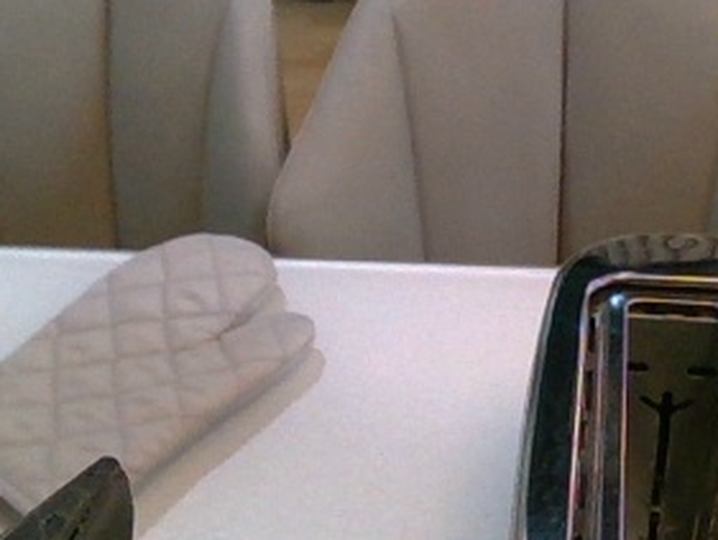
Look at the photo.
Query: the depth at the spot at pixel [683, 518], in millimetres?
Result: About 432 millimetres.
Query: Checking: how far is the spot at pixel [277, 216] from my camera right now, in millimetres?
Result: The spot at pixel [277, 216] sits about 843 millimetres away.
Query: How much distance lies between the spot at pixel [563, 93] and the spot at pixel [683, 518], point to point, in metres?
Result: About 0.531 metres, straight-line.
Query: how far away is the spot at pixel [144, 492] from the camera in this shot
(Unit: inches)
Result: About 23.5 inches from the camera.
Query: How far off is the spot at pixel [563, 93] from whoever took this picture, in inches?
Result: It's 35.0 inches away.
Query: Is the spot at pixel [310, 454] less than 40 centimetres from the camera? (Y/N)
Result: N.
